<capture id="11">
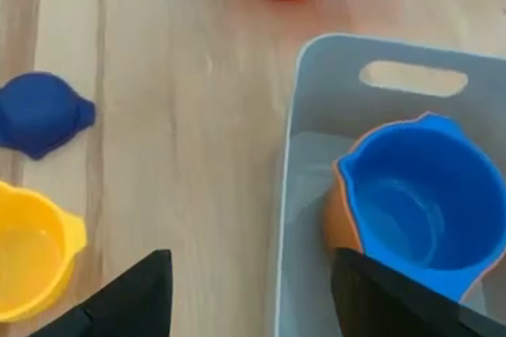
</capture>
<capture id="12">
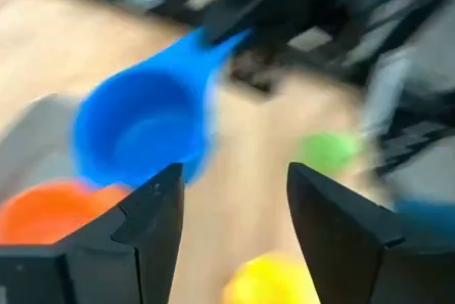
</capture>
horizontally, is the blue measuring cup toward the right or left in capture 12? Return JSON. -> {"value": "left"}
